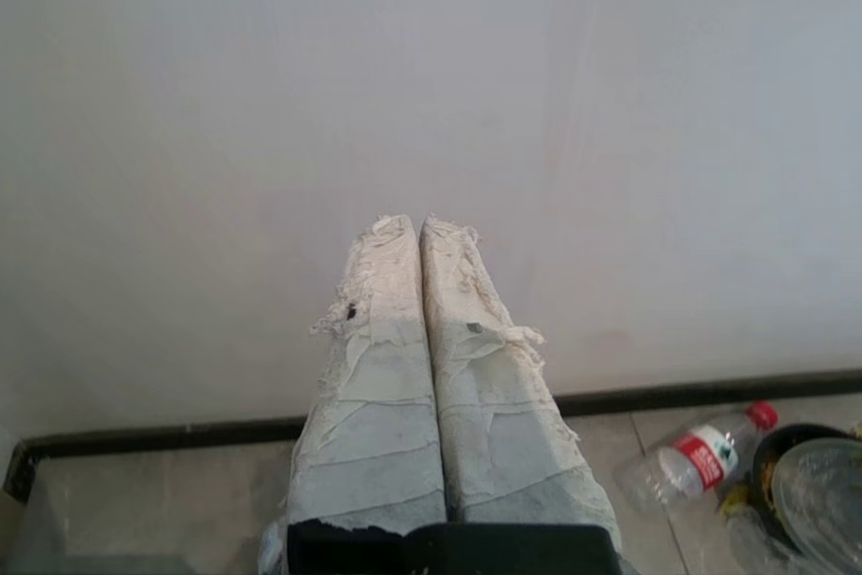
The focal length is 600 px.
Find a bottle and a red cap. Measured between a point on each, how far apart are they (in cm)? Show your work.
Bottle: pixel (666, 477), depth ~ 73.1 cm
Red cap: pixel (761, 413), depth ~ 74.8 cm
Difference across the image ~ 14.8 cm
Depth difference = 74.8 - 73.1 = 1.7 cm
Straight-line distance = sqrt(difference across the image**2 + depth difference**2) = sqrt(14.8**2 + 1.7**2) = 14.9 cm
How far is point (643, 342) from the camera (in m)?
0.709
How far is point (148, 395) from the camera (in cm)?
74.3
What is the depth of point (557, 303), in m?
0.641
